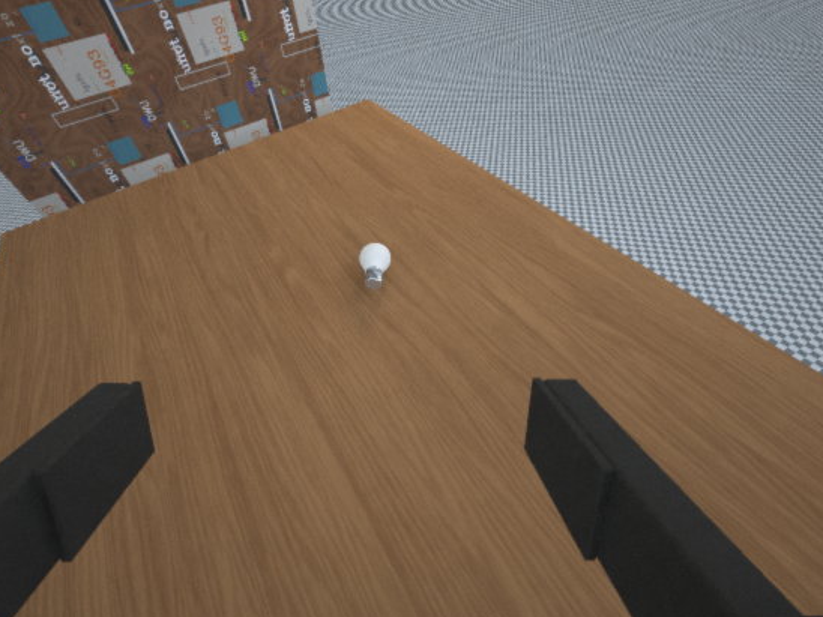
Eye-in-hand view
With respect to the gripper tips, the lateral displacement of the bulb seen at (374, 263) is 1.3 cm to the right.
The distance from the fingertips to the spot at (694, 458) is 23.5 cm.
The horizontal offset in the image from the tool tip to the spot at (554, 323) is 14.8 cm to the right.
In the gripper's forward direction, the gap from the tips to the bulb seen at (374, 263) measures 22.7 cm.
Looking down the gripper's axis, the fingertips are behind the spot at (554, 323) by 18.2 cm.
